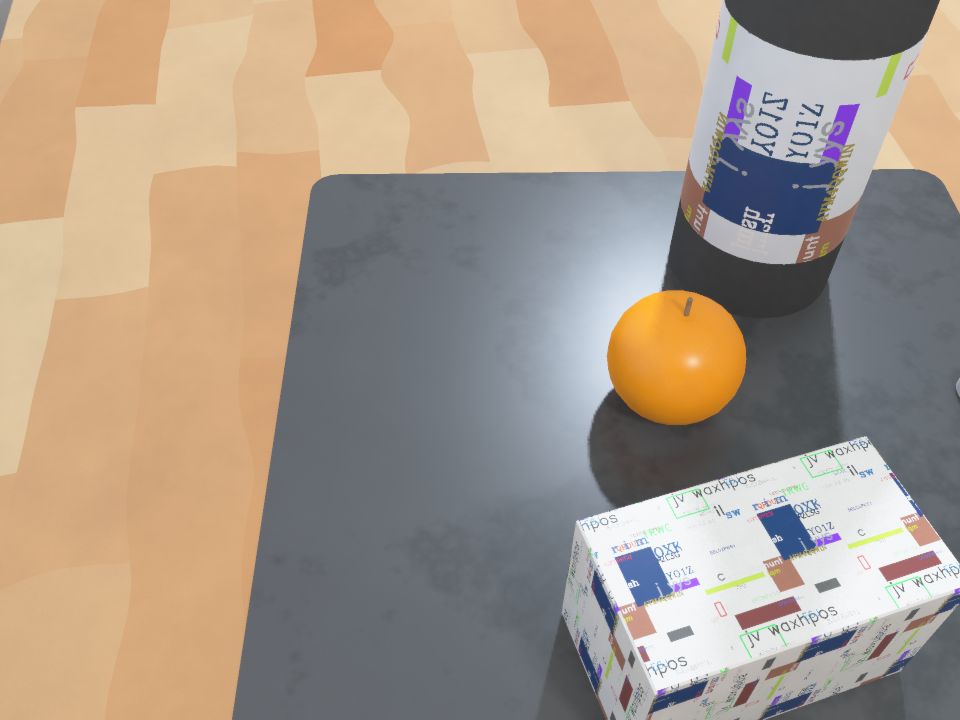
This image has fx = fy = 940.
Input: Of the spot at pixel (x=68, y=662) and the spot at pixel (x=753, y=652), which is a longer way from the camera?
Output: The spot at pixel (x=68, y=662)
Input: Of the spot at pixel (x=947, y=522) and the spot at pixel (x=699, y=524), which is a longer way from the camera?
Output: The spot at pixel (x=947, y=522)
Input: Of the spot at pixel (x=657, y=511) and the spot at pixel (x=381, y=567), which is a longer way from the camera?
Output: The spot at pixel (x=381, y=567)
Input: What depth would a depth sensor at the camera report for the box near (x=757, y=589)?
Output: 32.0cm
Input: is the camera less than 70cm away from the spot at pixel (x=760, y=611)
(Y/N)
Output: Y
